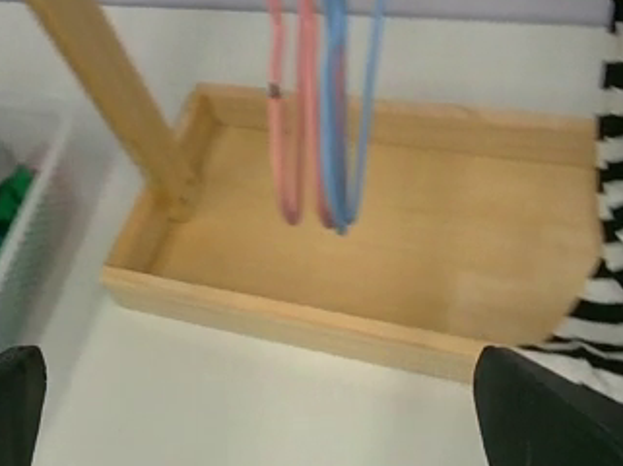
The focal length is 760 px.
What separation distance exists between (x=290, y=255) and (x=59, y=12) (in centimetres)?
28.8

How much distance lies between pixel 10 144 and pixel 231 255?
0.844 feet

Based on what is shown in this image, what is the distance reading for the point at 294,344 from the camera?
25.17 inches

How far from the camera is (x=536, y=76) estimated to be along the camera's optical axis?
0.757 metres

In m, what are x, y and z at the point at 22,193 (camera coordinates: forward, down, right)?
(0.688, -0.037, -0.267)

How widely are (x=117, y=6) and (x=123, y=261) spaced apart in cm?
42.2

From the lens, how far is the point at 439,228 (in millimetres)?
675

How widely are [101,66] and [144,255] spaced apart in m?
0.195

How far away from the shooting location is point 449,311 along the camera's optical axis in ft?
2.066

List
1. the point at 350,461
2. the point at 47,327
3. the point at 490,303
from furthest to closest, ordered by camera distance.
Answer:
1. the point at 47,327
2. the point at 490,303
3. the point at 350,461

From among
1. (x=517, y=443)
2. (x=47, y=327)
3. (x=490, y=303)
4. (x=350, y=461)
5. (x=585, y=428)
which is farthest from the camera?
(x=47, y=327)

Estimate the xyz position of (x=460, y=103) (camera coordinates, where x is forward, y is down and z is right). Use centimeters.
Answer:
(75.5, -12.5, 14.4)

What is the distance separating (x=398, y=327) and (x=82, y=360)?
292 millimetres

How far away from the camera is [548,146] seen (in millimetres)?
674

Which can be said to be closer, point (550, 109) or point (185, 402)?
point (185, 402)

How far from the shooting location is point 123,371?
0.658 m

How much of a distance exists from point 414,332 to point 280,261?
0.163 metres

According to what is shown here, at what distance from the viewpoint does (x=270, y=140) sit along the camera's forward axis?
0.746 meters

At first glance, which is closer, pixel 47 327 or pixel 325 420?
pixel 325 420

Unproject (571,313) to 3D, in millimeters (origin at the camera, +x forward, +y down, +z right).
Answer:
(606, 64, 203)

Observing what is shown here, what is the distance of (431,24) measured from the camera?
0.823 meters

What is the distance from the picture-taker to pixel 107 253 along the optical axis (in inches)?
28.92
